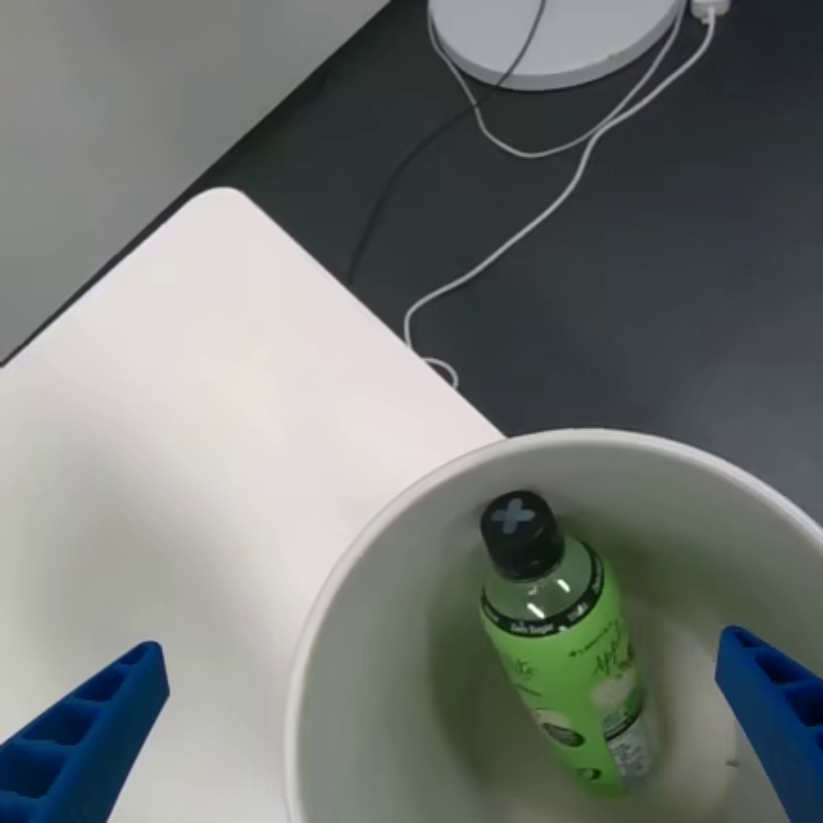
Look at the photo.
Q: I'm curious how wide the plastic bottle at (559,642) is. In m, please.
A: 0.059 m
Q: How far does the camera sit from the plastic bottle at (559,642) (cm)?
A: 30.6 cm
